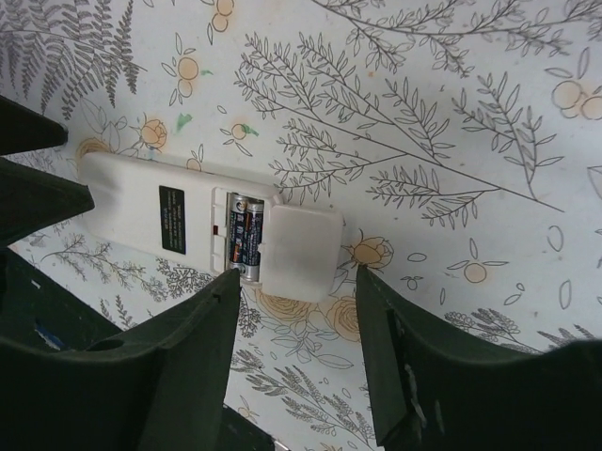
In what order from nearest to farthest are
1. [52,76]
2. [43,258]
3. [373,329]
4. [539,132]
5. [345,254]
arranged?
[373,329] → [539,132] → [345,254] → [52,76] → [43,258]

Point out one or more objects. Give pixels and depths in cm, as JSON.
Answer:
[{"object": "batteries", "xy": [243, 236], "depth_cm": 18.8}, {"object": "cover", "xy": [301, 248], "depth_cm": 18.1}]

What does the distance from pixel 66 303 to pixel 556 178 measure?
1.120 feet

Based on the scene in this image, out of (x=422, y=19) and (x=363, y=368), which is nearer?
(x=422, y=19)

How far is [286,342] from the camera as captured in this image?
216mm

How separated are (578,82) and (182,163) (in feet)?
0.60

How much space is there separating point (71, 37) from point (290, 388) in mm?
248

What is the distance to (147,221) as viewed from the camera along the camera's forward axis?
0.21 m

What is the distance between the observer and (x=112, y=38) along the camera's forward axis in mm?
204

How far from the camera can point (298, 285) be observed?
186 mm

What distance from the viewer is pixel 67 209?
0.18 meters

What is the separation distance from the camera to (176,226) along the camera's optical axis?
7.88 inches

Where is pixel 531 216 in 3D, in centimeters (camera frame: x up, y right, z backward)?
(0.5, 9.3, -14.7)

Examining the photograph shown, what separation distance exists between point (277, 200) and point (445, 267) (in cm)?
8.4

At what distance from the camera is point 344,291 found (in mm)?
191

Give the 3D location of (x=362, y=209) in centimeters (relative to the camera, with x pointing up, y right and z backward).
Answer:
(1.0, 2.9, -17.4)

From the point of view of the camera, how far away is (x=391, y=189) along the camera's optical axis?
166 millimetres

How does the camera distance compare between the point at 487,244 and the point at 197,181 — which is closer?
the point at 487,244
